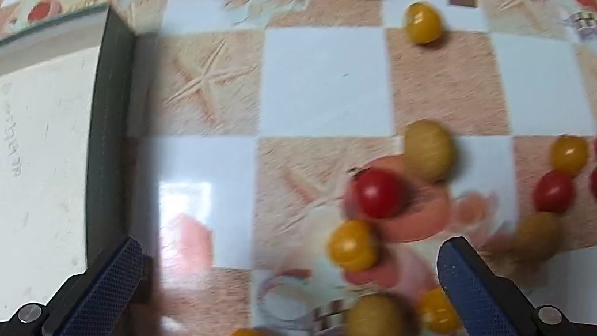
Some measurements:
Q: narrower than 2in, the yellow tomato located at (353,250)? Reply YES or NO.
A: YES
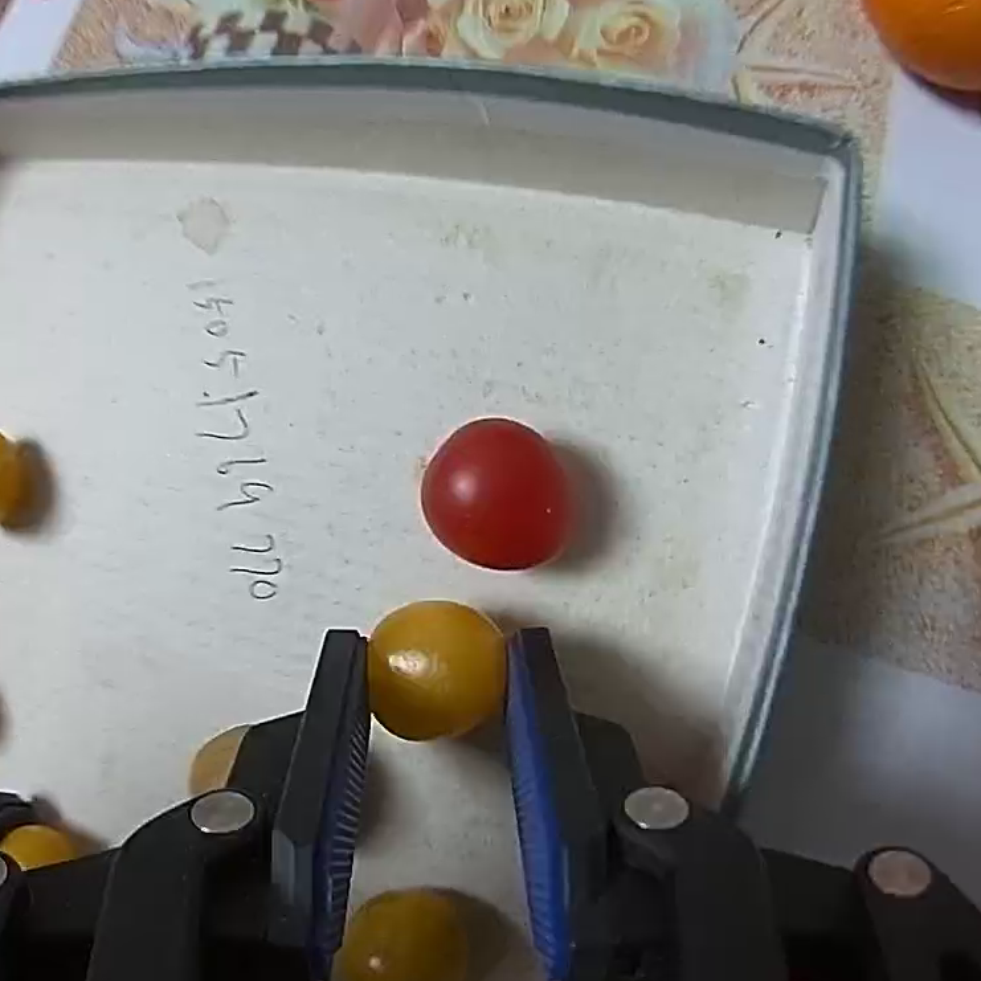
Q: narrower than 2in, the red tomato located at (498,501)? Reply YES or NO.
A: YES
